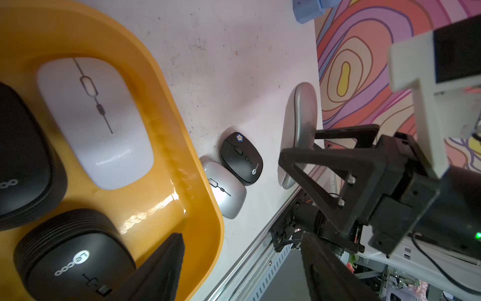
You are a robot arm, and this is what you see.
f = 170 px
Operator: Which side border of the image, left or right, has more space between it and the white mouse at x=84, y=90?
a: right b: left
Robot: a
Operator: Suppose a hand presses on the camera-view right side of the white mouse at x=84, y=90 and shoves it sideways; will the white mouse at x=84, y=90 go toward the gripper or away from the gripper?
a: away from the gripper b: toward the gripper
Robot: a
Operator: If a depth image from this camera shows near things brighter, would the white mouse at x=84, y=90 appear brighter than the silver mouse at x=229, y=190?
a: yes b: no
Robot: a
